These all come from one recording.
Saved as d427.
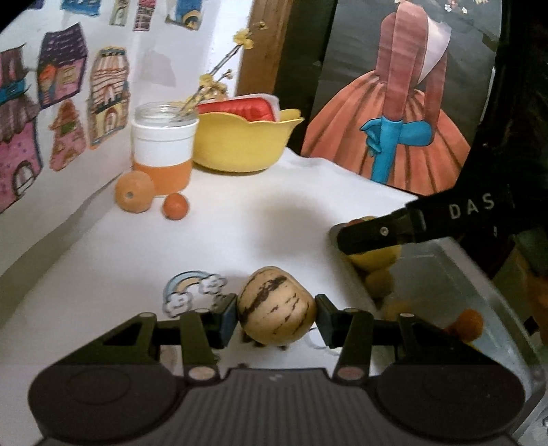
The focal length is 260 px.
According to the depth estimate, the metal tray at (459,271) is 10.6 inches from the camera.
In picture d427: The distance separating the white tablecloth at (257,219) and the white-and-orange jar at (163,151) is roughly 5.4 inches.
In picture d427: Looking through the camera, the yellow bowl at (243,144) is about 12.9 inches away.
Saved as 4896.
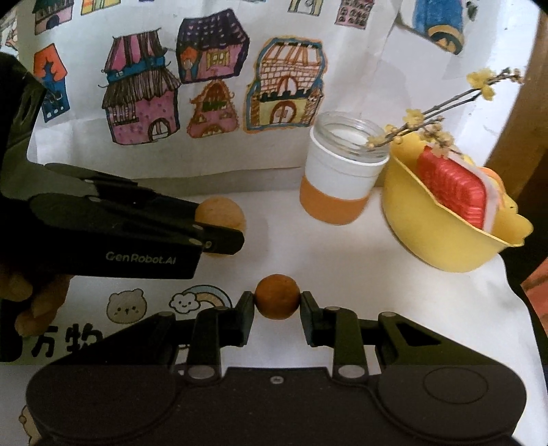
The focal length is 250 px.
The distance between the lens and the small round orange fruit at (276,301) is 5.4 inches.
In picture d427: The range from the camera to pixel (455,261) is 11.2 inches.
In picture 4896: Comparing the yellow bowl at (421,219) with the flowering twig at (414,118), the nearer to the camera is the flowering twig.
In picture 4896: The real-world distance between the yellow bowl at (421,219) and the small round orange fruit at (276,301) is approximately 6.9 inches.
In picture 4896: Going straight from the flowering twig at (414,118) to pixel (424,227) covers 4.2 inches.
